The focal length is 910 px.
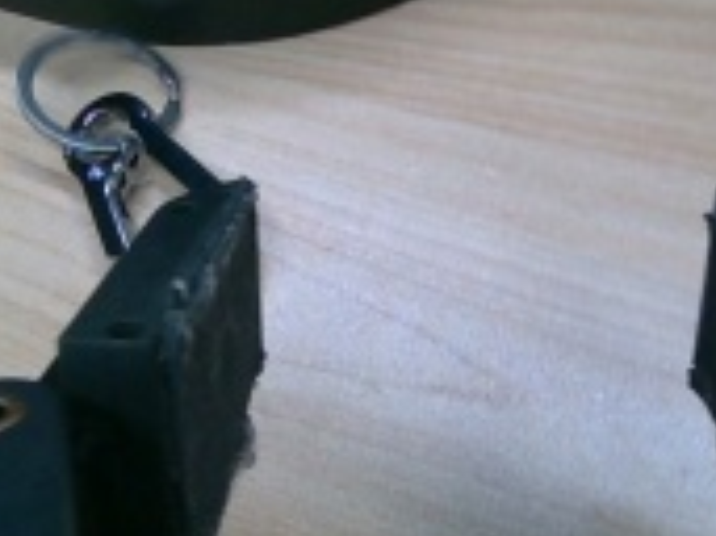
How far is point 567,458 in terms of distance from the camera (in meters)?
0.132

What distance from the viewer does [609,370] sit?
0.453 feet

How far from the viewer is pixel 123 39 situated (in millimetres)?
188

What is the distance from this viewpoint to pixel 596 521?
0.127m

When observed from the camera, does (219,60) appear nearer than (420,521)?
No

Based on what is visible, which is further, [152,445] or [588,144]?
[588,144]

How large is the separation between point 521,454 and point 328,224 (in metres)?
0.052

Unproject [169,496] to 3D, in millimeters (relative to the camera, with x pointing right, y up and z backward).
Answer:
(-15, -18, -76)

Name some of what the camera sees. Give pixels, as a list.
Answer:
- key ring (102, 115)

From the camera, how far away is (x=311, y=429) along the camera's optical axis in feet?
0.457

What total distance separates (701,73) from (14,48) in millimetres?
139

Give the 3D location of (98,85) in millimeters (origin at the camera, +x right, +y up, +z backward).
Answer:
(-52, 37, -184)

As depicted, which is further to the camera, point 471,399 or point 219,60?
point 219,60

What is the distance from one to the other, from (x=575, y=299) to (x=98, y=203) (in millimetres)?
83

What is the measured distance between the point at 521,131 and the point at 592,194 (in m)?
0.019

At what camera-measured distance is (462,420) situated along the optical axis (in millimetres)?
137

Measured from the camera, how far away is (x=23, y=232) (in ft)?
0.546

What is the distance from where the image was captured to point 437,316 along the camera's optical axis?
14.7 centimetres
